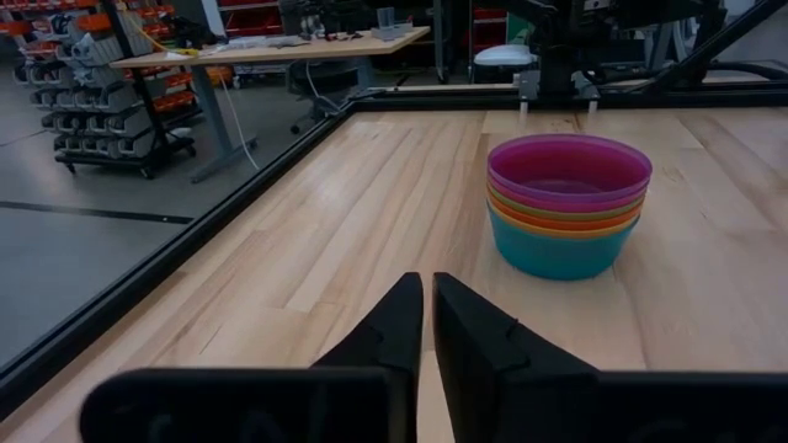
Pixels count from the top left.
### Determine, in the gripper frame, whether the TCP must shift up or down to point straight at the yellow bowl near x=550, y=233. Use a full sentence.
In the gripper's frame, pointing straight at the yellow bowl near x=550, y=233 requires the gripper to move down.

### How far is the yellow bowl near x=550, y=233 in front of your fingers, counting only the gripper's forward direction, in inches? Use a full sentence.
The along-axis distance from the fingertips to the yellow bowl near x=550, y=233 works out to 6.7 inches.

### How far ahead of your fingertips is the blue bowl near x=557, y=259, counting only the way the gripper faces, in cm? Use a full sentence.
Along the gripper's pointing direction, the blue bowl near x=557, y=259 lies ahead of the fingertips by 17.8 centimeters.

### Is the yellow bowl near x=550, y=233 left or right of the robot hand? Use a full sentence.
The side of the gripper that the yellow bowl near x=550, y=233 is on is the right.

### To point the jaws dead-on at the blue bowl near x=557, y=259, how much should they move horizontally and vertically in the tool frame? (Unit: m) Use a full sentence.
In gripper coordinates, pointing the fingers straight at the blue bowl near x=557, y=259 calls for a shift of 0.110 meters right and 0.071 meters down.

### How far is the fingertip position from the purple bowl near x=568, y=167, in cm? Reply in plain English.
Straight-line range from the fingertips to the purple bowl near x=568, y=167: 29.1 centimeters.

